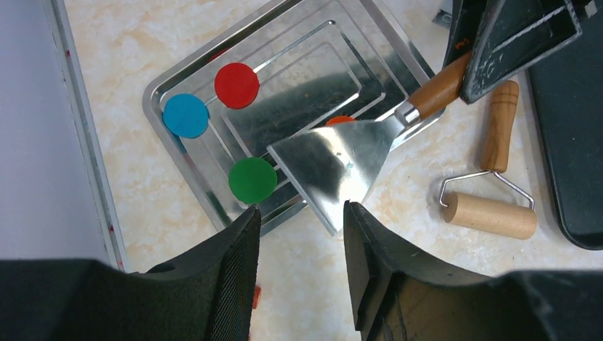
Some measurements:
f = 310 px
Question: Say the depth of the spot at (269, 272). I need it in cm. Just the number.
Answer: 40.7

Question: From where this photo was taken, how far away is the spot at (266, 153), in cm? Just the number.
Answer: 41.7

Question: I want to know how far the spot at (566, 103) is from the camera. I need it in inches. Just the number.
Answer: 15.4

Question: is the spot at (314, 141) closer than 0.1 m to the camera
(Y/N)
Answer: N.

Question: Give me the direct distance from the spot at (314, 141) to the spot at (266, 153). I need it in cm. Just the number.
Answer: 19.1

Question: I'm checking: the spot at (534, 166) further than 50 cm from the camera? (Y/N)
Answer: N.

